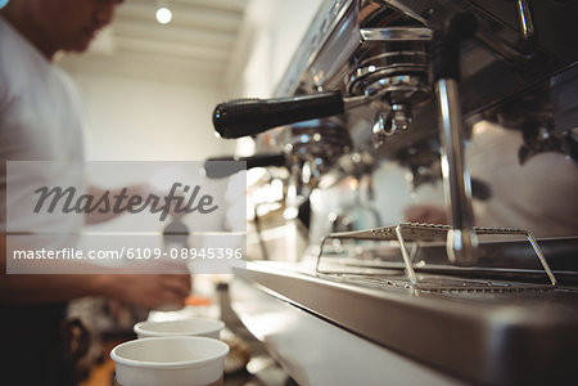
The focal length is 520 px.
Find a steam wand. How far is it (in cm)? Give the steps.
Position in the image: (455, 139)
Edge pixels: (450, 21), (460, 263)
Size in pixels = sqrt((460 - 450)^2 + (263 - 21)^2) = 242 px
True size: about 21.0 cm
Depth = focal length * true size / size in pixels = 520 * 21.0 / 242 = 45.1 cm
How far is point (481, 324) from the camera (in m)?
0.372
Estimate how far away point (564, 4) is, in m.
0.626
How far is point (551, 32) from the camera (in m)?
0.644
